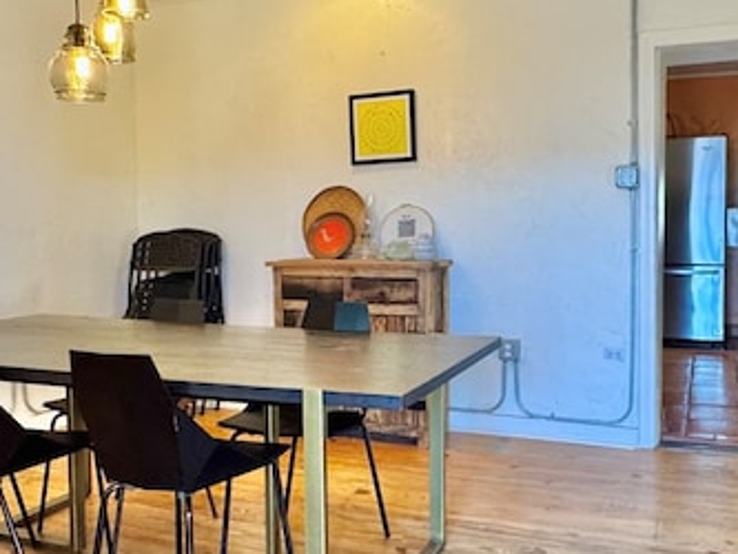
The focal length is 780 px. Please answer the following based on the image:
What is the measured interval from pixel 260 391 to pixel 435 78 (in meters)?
2.77

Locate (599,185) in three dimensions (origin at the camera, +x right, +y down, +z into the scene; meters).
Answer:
(1.20, -0.48, 3.97)

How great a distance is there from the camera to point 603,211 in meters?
3.97

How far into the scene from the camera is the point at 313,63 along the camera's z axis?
4.64 metres

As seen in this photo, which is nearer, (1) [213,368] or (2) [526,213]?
(1) [213,368]

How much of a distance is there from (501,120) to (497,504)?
2.02 m

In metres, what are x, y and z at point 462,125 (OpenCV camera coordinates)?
(0.52, -0.84, 4.27)

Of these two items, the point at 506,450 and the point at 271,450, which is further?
the point at 506,450

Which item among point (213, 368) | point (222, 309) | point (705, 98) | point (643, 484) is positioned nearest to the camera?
point (213, 368)

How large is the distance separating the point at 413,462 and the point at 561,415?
0.87m

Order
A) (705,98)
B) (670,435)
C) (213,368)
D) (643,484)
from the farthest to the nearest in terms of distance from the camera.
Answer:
1. (705,98)
2. (670,435)
3. (643,484)
4. (213,368)

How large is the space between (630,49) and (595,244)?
1001mm

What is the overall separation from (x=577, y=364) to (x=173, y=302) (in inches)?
81.8

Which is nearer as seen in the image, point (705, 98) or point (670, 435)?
point (670, 435)

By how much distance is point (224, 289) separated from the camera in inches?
199

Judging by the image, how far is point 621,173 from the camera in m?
3.88

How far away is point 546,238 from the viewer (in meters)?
4.12

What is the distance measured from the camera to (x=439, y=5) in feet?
13.9

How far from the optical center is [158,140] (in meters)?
5.20

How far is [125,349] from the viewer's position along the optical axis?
8.49 ft

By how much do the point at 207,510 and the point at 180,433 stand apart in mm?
1314

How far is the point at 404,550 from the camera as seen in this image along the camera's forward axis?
283 cm

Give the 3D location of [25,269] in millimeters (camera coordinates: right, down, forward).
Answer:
(-1882, -47, 4476)
